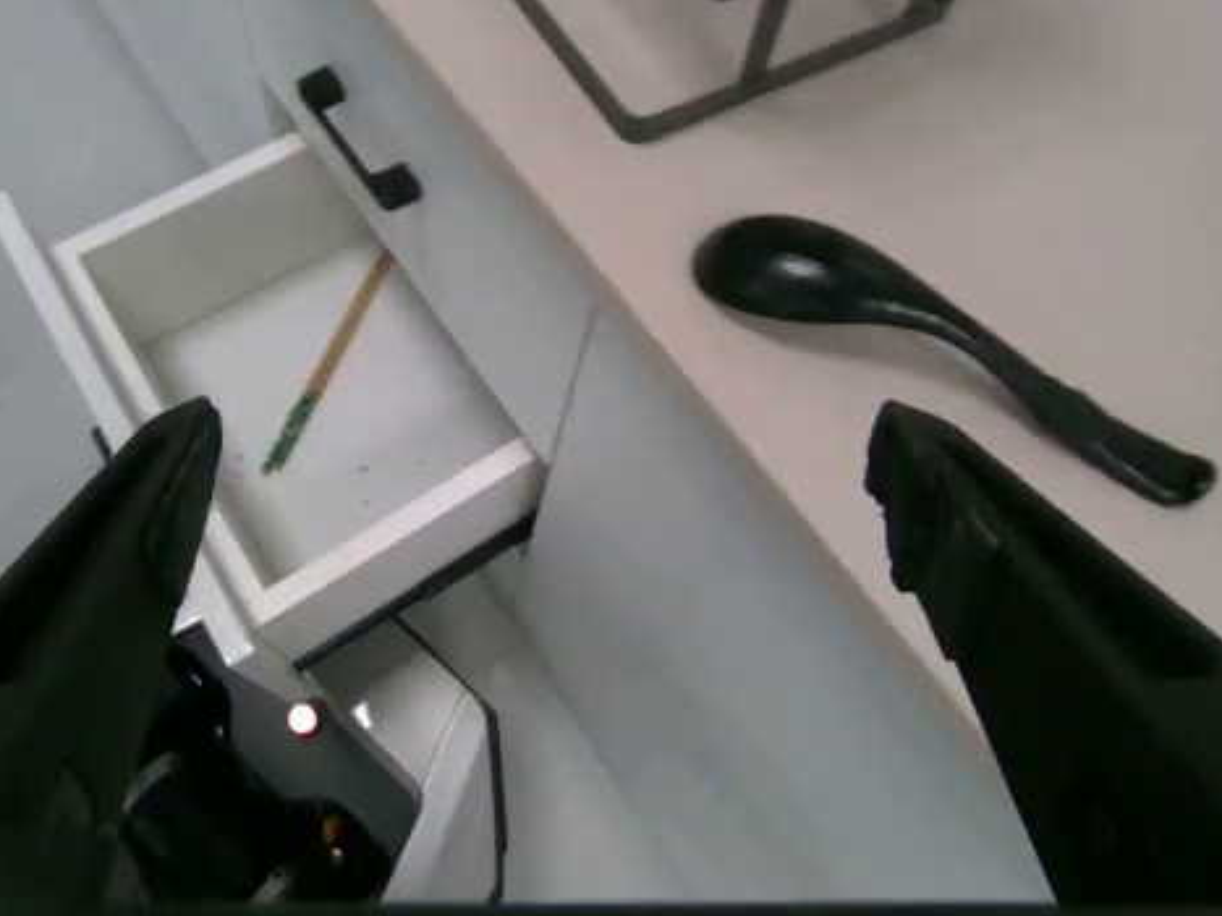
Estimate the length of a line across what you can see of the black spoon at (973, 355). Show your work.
Physical size: about 16.3 cm
Edges: (711, 235), (1215, 466)
Apparent size = sqrt((1215 - 711)^2 + (466 - 235)^2) = 554 px
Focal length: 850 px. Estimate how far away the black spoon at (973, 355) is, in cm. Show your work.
Distance from the camera = focal length * physical size / apparent size = 850 * 16.3 / 554 = 25.0 cm
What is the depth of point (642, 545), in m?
0.43
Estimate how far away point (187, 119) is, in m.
1.02
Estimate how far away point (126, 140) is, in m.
1.20
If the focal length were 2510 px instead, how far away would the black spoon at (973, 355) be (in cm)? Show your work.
Distance from the camera = focal length * physical size / apparent size = 2510 * 16.3 / 554 = 73.9 cm
